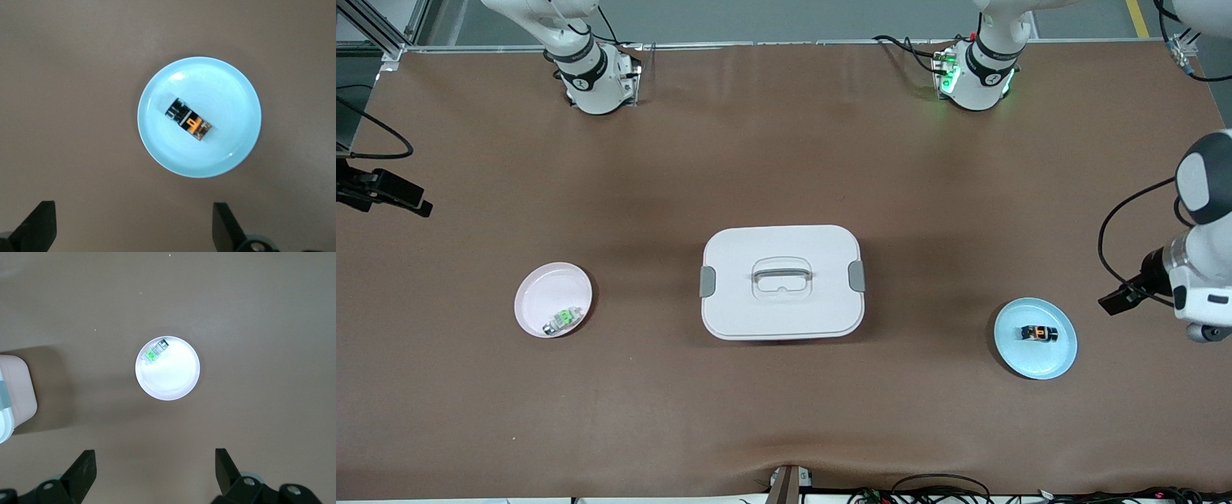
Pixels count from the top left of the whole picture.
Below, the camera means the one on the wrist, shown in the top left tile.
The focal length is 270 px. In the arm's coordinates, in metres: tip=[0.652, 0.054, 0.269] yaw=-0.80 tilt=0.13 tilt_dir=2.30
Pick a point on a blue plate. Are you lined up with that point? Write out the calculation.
Blue plate: at (231, 140)
Going straight down, the gripper lands at: (166, 140)
Error right in the picture ≈ 0.101 m
Error up in the picture ≈ 0.001 m
Picture right, in the arm's axes = (cos(yaw), sin(yaw)) = (cos(-0.80), sin(-0.80)) = (0.697, -0.717)
Picture up, in the arm's axes = (-sin(yaw), cos(yaw)) = (0.717, 0.697)
Move = error right × picture right + error up × picture up = 0.101 × (0.697, -0.717) + 0.001 × (0.717, 0.697) = (0.071, -0.072) m
Target = tip + move = (0.652, 0.054) + (0.071, -0.072) = (0.723, -0.018) m
Length of the move = √(0.071² + (-0.072)²) = 0.101 m
Lined up (within 0.02 m)? 0.101 ≥ 0.02, so no
